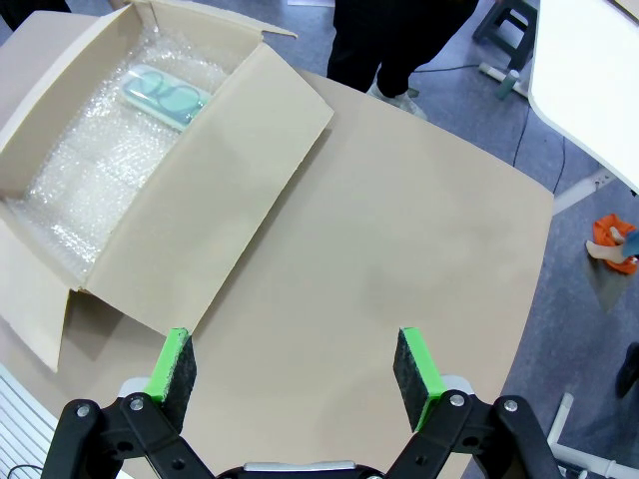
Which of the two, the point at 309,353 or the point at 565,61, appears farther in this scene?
the point at 565,61

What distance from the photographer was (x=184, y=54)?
0.464 metres

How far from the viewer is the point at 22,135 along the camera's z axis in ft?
1.163

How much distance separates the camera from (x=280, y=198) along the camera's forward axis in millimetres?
434

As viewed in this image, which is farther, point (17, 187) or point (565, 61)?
point (565, 61)

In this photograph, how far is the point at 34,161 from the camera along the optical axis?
39.6 centimetres

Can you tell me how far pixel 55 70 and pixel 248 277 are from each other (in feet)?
1.419

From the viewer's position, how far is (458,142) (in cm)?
47.2

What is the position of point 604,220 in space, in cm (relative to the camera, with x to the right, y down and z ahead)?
(140.0, -13.3, 138.1)

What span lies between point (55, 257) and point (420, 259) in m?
0.432

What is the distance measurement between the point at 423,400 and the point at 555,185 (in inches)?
70.25

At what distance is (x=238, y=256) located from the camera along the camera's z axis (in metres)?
0.390

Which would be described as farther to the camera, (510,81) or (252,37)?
(510,81)

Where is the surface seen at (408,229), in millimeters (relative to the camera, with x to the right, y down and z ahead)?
(109, -22, 433)

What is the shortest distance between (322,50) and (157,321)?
1643 mm

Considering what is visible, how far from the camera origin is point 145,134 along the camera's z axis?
440 millimetres

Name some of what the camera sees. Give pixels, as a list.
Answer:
- glasses case (168, 97)

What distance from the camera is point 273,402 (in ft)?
1.230
